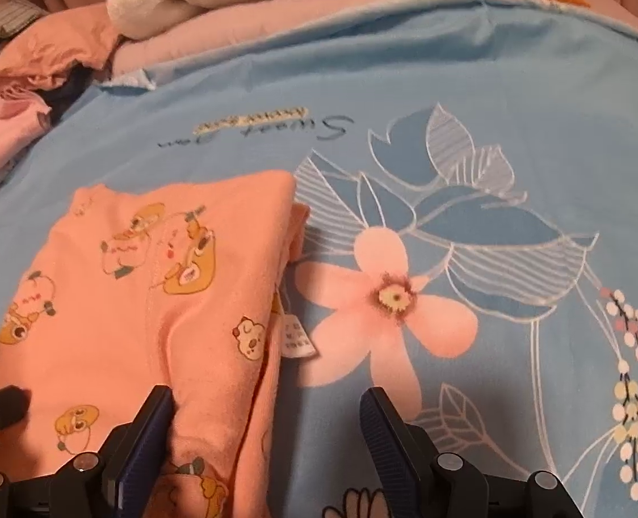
What is the distance between the camera and the point at (317, 511)? Report lengths in mm.
97

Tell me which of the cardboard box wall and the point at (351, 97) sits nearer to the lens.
Cardboard box wall not found.

hey which is further back, the point at (370, 98) or the point at (159, 267)
point at (370, 98)

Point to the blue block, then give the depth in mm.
No blue block in view.

Estimate how far from the lens the white care tag is. Report lengths in mm.
143

